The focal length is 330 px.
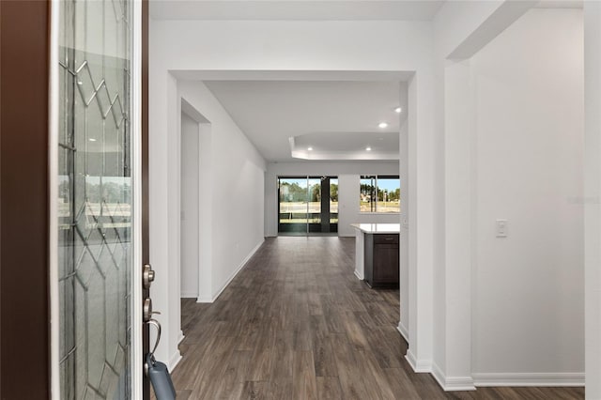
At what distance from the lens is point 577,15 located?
2355 mm

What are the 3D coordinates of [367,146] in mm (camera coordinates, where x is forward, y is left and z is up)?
(9492, -1925, 1548)

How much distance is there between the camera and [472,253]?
7.75 ft

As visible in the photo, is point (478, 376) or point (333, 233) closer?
point (478, 376)

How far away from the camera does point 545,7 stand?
236 cm

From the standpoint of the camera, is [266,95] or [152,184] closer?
[152,184]

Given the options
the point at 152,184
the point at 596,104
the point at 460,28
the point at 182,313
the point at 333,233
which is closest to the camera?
the point at 596,104

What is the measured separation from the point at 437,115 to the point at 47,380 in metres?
2.50

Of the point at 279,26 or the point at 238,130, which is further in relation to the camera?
the point at 238,130

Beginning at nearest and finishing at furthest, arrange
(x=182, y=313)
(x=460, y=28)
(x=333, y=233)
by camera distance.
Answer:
(x=460, y=28)
(x=182, y=313)
(x=333, y=233)

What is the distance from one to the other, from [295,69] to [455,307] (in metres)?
2.08

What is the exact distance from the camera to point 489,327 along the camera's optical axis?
2.38 metres

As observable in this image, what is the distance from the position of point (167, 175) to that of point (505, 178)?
2498mm

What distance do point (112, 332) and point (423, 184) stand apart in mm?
2211

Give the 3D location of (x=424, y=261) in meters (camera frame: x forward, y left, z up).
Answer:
(2.52, -0.95, -0.47)

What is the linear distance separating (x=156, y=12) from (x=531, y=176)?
2.97 m

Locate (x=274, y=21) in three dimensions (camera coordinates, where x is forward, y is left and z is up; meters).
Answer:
(2.54, 0.20, 1.37)

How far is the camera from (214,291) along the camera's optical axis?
13.8 feet

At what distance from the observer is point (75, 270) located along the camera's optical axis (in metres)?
0.79

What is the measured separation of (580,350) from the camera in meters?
2.35

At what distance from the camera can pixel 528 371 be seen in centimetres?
236

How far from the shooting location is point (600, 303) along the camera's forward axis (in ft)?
3.89

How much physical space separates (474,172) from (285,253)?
20.1 feet
